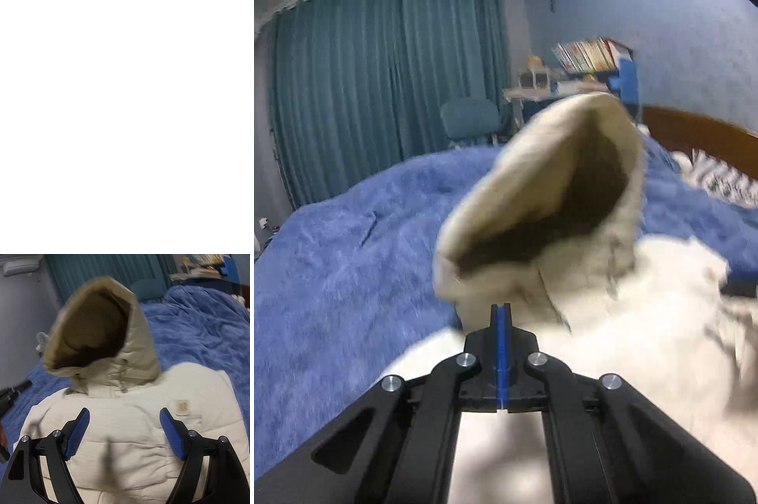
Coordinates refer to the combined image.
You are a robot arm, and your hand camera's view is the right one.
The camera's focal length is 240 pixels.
**Question:** Can you measure pixel (327, 174) to the chair seen at (469, 116), in m? Format: JSON
**Answer:** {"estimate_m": 1.388}

**Question:** Can you measure pixel (417, 126) to pixel (599, 257), in m? Format: JSON
**Answer:** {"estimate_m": 1.980}

**Question:** Can you measure pixel (584, 314) to pixel (397, 110), in m? Format: JSON
**Answer:** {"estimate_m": 2.063}

**Question:** Can you measure pixel (386, 312) to pixel (664, 162), in m? Format: JSON
**Answer:** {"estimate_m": 0.900}

**Question:** Identify whichever of the chair seen at (469, 116) and pixel (664, 162) lies farther from the camera. Format: JSON
**Answer:** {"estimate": "chair seen at (469, 116)"}

